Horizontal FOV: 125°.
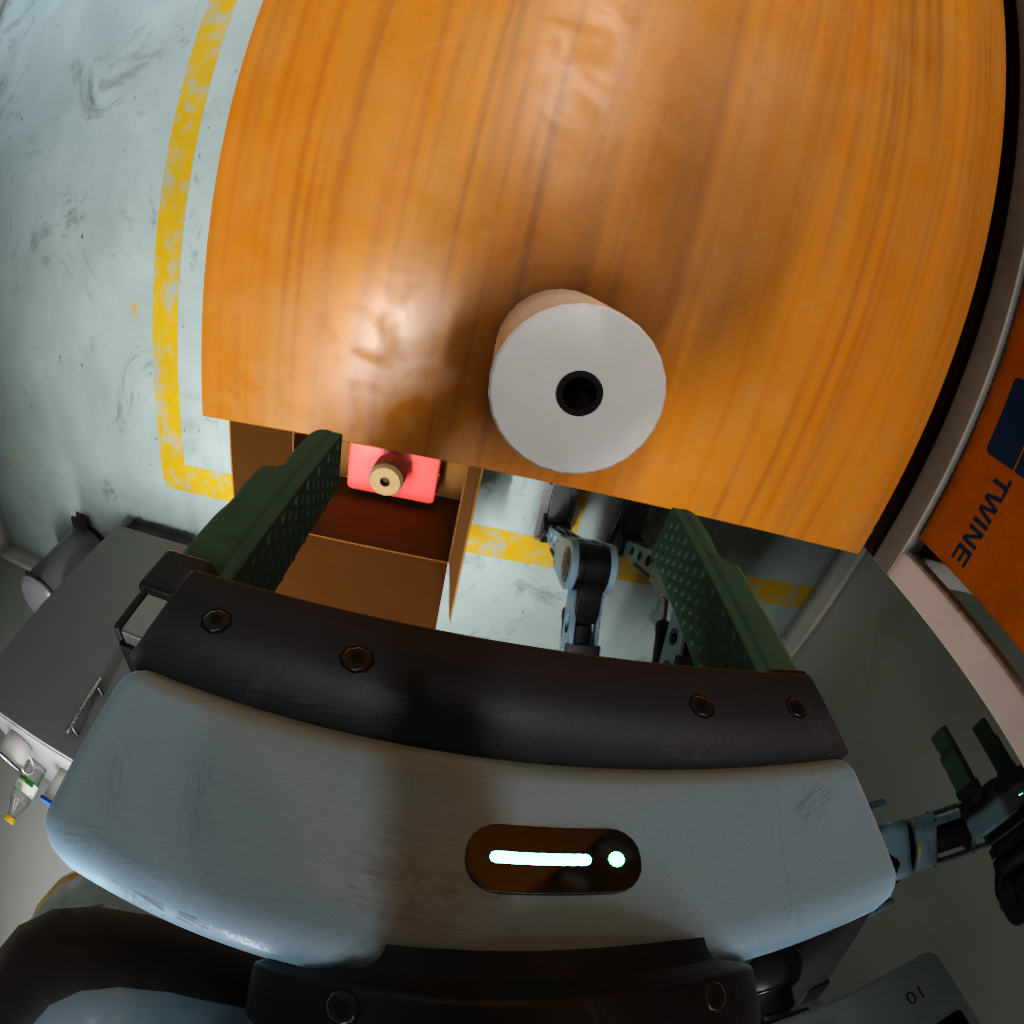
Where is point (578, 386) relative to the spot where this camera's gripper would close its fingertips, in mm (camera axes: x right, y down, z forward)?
(31, -49, 46)

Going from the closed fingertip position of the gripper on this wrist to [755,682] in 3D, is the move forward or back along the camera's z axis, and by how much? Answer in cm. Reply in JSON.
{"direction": "back", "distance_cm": 8.3}

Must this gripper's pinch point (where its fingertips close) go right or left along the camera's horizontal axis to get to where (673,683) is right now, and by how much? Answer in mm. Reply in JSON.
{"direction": "right", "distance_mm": 27}

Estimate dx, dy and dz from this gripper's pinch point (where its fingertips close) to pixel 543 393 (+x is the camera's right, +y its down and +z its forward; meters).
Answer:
(0.013, -0.039, 0.018)

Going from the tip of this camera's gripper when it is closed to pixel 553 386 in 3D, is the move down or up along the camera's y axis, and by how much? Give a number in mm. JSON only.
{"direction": "up", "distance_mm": 41}

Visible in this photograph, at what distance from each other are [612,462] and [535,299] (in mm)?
82

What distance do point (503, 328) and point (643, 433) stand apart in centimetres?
7.9

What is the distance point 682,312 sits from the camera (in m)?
0.23

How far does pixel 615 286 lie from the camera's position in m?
0.22

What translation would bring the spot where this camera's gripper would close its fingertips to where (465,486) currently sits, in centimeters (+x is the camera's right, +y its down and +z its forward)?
(-8.9, -4.4, 76.0)

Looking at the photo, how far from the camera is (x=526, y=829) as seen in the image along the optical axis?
4.1cm

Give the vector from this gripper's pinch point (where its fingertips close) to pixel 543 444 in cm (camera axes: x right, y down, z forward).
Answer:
(1.4, -2.1, 2.8)

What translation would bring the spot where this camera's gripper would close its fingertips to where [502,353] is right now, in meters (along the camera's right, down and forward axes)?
(-0.002, -0.052, 0.010)

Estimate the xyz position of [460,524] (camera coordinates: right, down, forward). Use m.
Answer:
(-0.099, 0.024, 0.904)

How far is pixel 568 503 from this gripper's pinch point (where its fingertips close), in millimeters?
1097

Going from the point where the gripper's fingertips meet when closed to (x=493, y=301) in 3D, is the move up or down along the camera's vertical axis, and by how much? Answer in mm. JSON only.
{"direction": "up", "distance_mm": 103}

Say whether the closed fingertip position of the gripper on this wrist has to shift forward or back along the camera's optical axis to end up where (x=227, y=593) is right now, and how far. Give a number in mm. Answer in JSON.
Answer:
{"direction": "back", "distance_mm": 94}

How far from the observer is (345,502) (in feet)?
3.72

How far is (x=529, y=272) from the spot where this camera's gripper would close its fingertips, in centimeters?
13.3

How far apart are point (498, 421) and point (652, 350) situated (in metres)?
0.06
